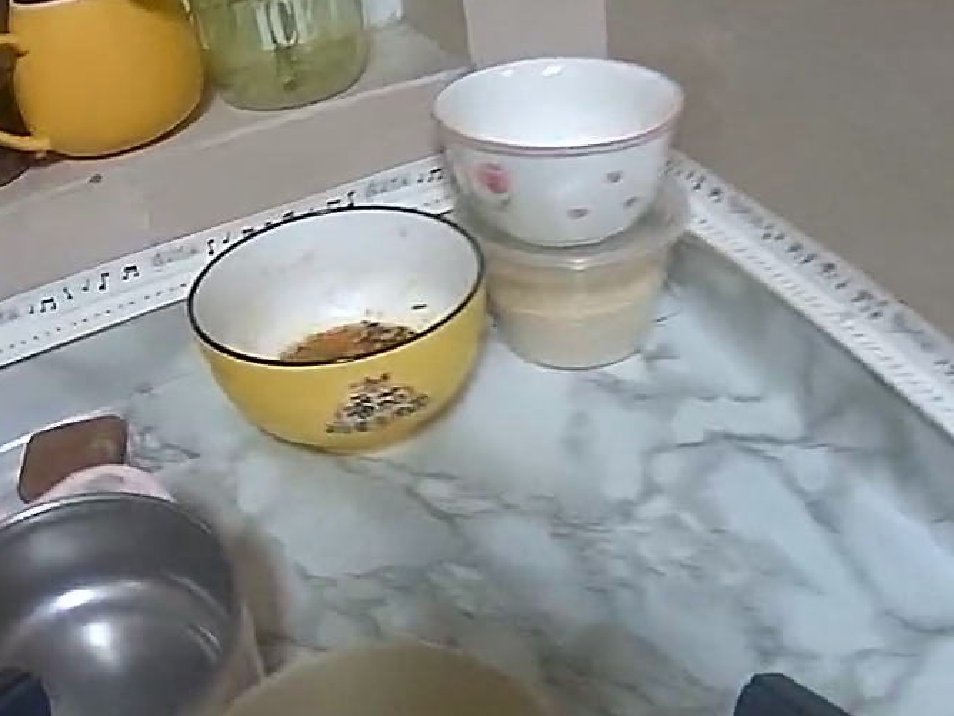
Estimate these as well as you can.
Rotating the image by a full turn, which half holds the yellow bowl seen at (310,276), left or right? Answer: left
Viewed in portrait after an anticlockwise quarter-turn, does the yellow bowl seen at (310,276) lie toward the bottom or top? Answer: bottom
